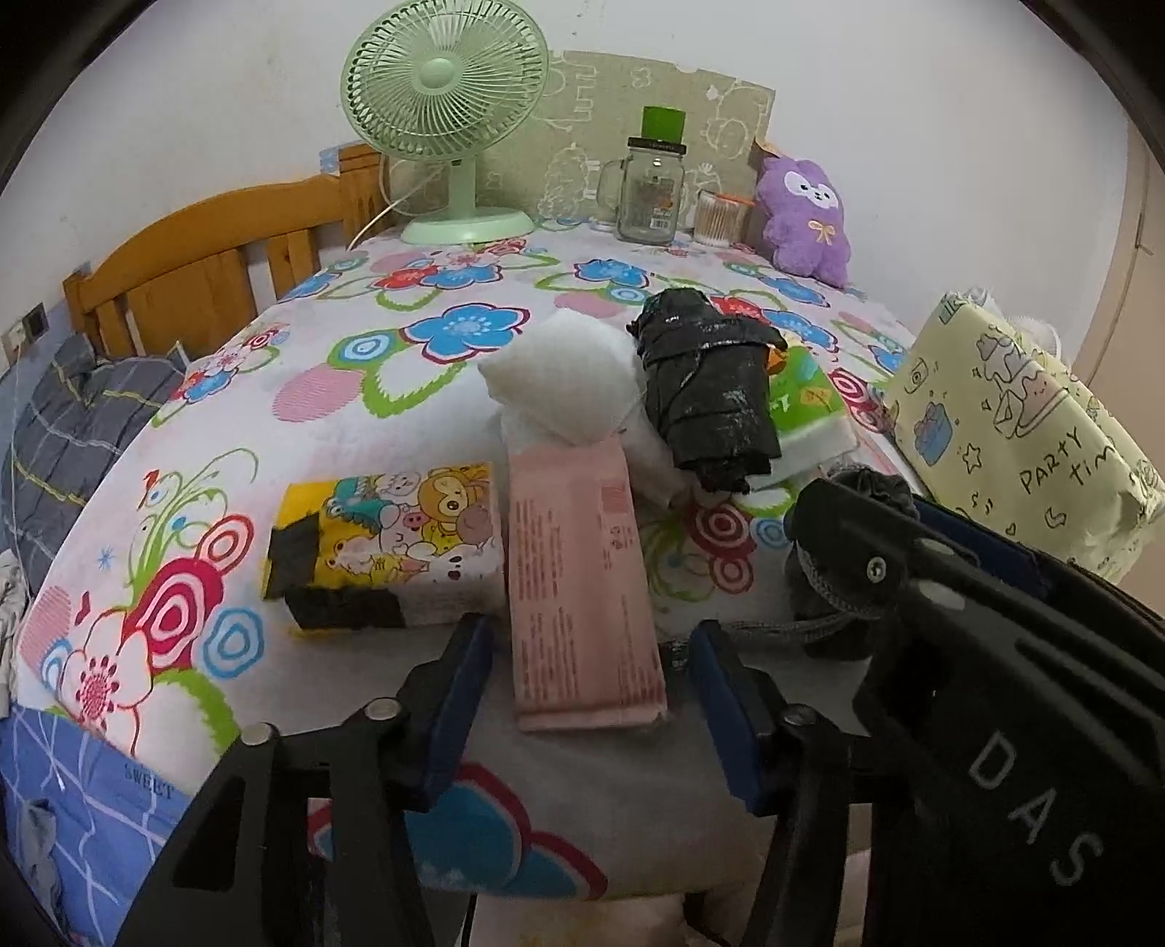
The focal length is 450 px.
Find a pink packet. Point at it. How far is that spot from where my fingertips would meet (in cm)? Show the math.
Where the fingertips would meet: pixel (586, 626), depth ≈ 13.1 cm
Pink packet: pixel (588, 669), depth ≈ 11.2 cm
Forward = object depth − fingertip depth = 11.2 − 13.1 = -1.9 cm
Right of the fingertips ≈ 0.1 cm
Down from the fingertips ≈ 0.7 cm
Straight-line distance = √(forward² + right² + down²) = √((-1.9)² + 0.1² + 0.7²) = 2.0 cm
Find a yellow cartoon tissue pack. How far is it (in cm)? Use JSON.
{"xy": [378, 551], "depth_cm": 11.5}
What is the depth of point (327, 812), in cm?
8.2
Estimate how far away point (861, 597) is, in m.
0.088
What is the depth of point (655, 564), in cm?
15.2
